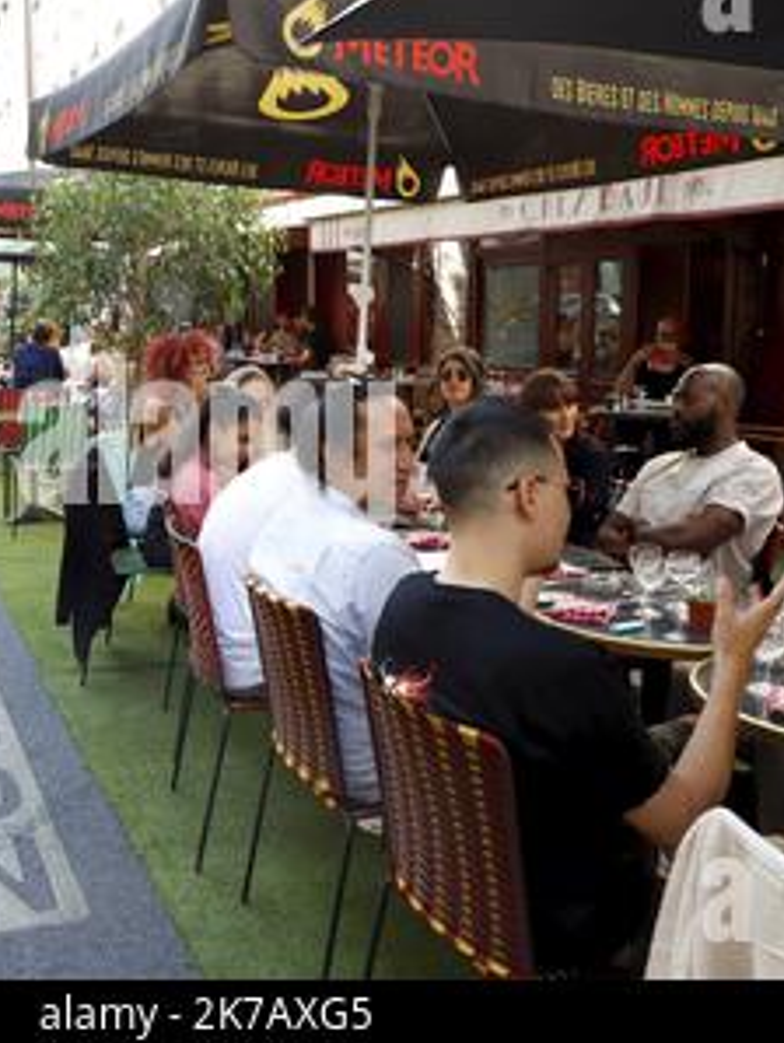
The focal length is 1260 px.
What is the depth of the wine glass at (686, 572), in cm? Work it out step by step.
Edges: (686, 552), (686, 597)
Real size: about 14.0 cm
Size in pixels = 597 - 552 = 45 px
Distance from the camera = focal length * real size / size in pixels = 1260 * 14.0 / 45 = 392.0 cm
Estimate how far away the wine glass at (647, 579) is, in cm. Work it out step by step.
Edges: (644, 547), (650, 620)
Real size: about 22.6 cm
Size in pixels = sqrt((650 - 644)^2 + (620 - 547)^2) = 73 px
Distance from the camera = focal length * real size / size in pixels = 1260 * 22.6 / 73 = 390.1 cm
